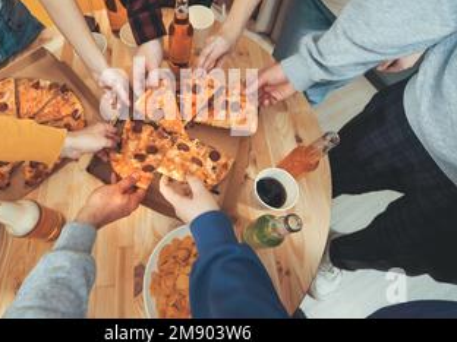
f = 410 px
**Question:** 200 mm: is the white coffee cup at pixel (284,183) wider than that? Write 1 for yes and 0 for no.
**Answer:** 0

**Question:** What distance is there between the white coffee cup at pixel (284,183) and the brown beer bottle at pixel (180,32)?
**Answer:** approx. 418 mm

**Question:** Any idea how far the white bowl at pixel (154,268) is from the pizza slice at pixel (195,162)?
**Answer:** approx. 233 mm

